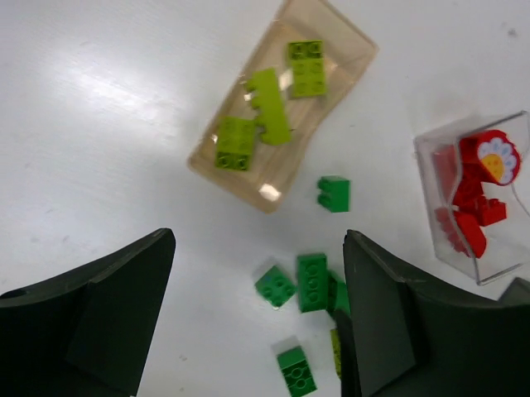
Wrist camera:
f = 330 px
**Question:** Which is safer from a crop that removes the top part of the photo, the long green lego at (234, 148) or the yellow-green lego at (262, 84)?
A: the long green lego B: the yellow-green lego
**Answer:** A

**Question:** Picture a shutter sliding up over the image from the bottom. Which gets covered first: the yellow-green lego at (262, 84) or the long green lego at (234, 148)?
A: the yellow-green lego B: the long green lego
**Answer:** B

